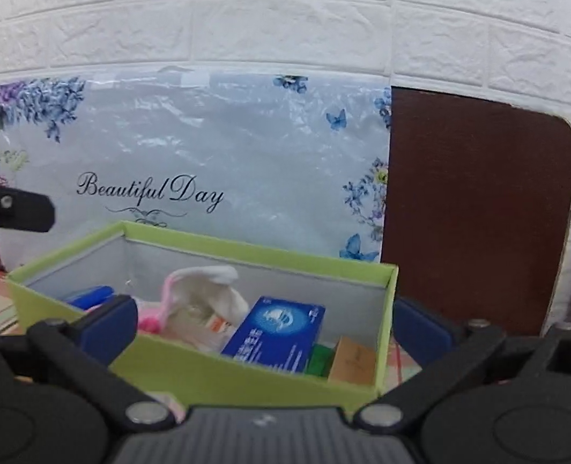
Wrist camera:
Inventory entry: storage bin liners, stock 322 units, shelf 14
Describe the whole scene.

An open box with green edges and a grey interior holds assorted small items, including a blue package and a pale, pinkish-white item. Behind it are a floral and butterfly-patterned sheet, a dark brown panel and a white brick-textured wall. Dark gripper parts with blue pads show along the bottom of the picture.

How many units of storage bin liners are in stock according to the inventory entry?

The entry lists 322 units in stock.

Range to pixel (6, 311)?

Depth: 35.6 cm.

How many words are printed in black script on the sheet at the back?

There are two words printed in script.

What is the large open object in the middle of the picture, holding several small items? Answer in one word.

Box

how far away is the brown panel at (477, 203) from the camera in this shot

Looks like 35.7 cm.

